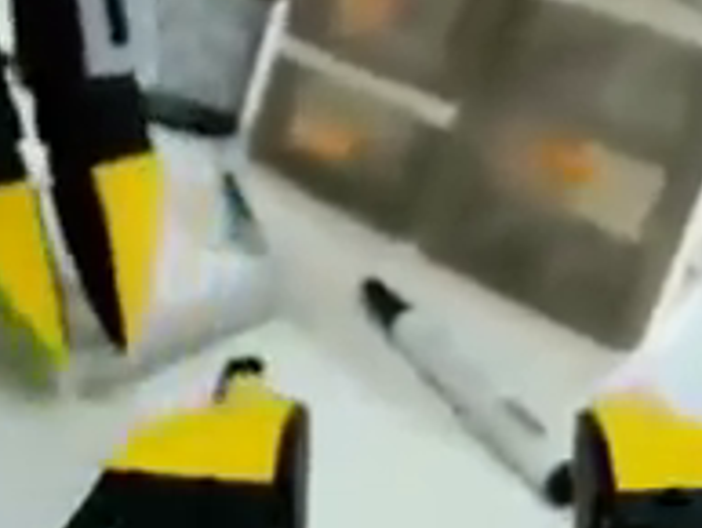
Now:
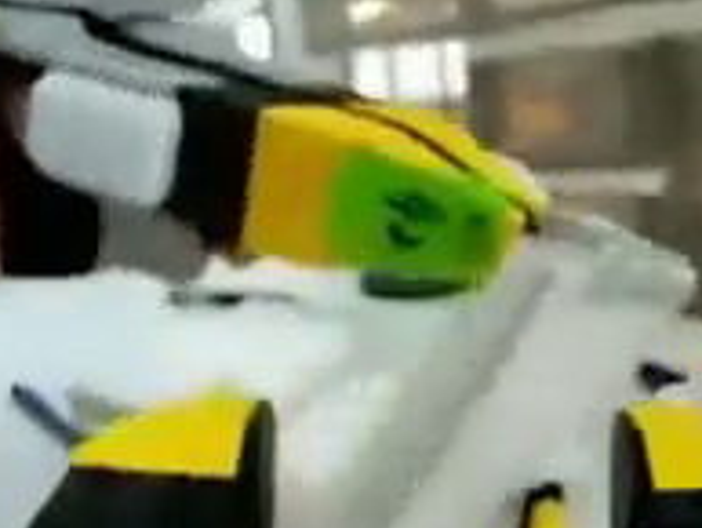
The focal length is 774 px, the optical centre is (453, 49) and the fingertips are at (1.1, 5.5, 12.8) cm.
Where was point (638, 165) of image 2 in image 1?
[436, 94]
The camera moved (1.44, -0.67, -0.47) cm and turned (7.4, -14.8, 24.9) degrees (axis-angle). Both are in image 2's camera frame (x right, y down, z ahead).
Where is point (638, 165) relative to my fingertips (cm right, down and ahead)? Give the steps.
Same point in image 1: (436, 94)
Lens distortion: too large to triangulate
Depth by eye ≈ 34.6 cm
Right of the camera ≈ 8.5 cm
Down from the camera ≈ 5.4 cm
From the fingertips = (right, down, depth) − fingertips = (8.5, 5.4, 34.6) − (1.1, 5.5, 12.8) = (7.4, -0.1, 21.8) cm
If I closed now, would that point be between the fingertips? no
